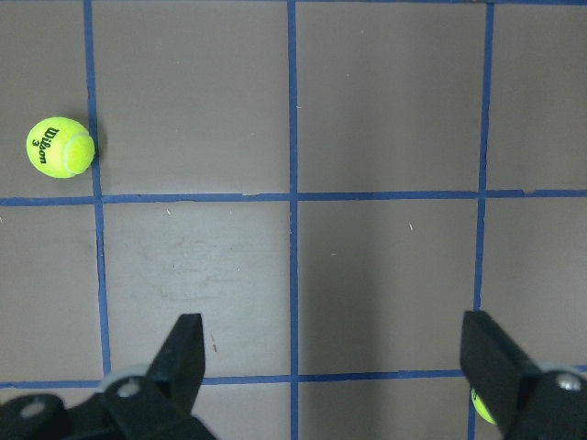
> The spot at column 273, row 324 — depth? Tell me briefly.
Close to 21.5 inches.
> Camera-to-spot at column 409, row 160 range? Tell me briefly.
Around 21.0 inches.
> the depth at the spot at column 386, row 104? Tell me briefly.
Approximately 20.6 inches.
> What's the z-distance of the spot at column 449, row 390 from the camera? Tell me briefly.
I'd estimate 22.3 inches.
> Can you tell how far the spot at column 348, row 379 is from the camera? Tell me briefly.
I'd say 22.0 inches.
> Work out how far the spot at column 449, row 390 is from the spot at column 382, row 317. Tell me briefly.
I'd say 5.4 inches.
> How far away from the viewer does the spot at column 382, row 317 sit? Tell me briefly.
Somewhere near 21.7 inches.
